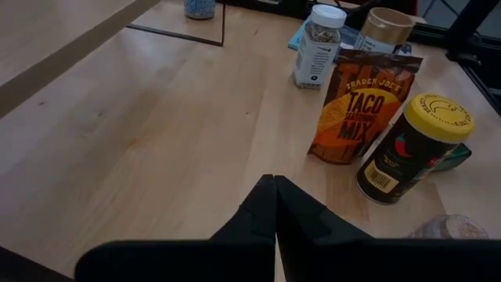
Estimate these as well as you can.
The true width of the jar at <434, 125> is 1.9 inches.
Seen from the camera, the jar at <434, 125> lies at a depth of 7.4 inches.
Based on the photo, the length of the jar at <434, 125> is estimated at 4.6 inches.
